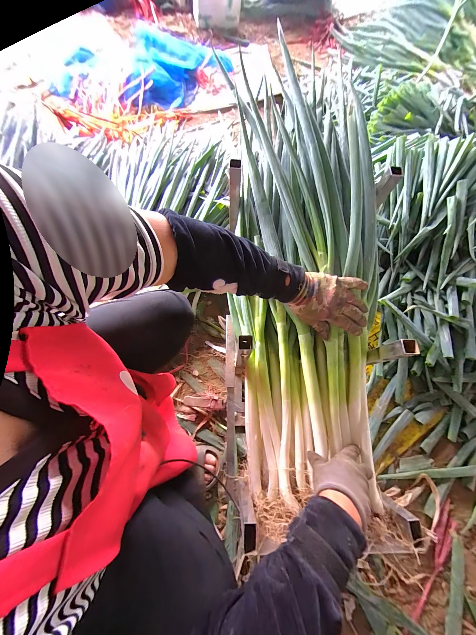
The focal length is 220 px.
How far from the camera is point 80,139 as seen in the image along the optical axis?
0.94 meters

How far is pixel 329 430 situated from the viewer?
433 mm

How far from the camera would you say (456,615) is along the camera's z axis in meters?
0.56

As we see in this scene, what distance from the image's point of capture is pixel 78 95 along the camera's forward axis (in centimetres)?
110.2

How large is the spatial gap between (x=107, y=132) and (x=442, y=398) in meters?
1.71

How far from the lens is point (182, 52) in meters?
1.17

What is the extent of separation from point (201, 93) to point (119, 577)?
174.5cm

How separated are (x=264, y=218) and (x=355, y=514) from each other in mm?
529

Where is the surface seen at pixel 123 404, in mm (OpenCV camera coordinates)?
(-128, 98, 251)

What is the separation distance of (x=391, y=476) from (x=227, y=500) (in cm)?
48.1

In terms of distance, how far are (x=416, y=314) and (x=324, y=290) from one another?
1.745ft

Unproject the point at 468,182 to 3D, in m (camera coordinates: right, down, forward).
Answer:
(0.729, -0.423, 0.701)

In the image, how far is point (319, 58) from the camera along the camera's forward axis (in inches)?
62.15

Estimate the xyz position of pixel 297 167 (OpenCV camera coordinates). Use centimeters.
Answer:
(12.7, -31.5, 46.9)

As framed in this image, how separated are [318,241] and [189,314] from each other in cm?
30.3

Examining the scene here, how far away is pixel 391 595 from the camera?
1.855ft

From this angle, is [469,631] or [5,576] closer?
[5,576]

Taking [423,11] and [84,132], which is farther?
[423,11]

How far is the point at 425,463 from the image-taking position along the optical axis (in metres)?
0.67

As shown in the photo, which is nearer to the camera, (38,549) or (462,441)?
(38,549)

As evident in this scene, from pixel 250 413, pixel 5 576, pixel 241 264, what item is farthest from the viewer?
pixel 250 413

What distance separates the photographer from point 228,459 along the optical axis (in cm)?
66.2

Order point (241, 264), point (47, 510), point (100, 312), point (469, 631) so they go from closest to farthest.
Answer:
1. point (47, 510)
2. point (241, 264)
3. point (100, 312)
4. point (469, 631)
